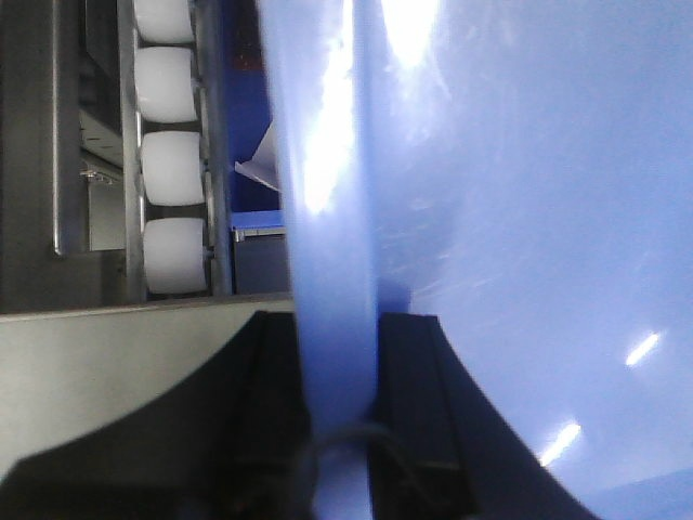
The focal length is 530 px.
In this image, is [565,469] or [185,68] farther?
[185,68]

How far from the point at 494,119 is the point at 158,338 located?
0.156m

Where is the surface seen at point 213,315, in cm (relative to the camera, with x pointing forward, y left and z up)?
(21.4, 4.8, -3.2)

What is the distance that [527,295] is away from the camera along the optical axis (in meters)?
0.149

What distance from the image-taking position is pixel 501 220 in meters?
0.139

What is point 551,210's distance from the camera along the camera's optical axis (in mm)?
142

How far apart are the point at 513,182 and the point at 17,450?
0.212 m

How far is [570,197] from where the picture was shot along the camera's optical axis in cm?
14.3

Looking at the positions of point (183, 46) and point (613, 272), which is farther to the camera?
point (183, 46)

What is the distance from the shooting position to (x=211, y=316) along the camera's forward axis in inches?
8.44

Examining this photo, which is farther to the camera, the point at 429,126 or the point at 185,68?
the point at 185,68

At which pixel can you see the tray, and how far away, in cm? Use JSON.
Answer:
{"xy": [476, 195], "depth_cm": 13.4}

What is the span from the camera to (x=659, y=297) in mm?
160

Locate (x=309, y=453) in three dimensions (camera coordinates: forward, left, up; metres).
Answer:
(0.075, 0.003, -0.030)

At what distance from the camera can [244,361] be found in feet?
0.294

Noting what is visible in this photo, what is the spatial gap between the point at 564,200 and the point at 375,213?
5.5 centimetres

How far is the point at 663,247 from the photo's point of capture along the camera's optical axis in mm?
156
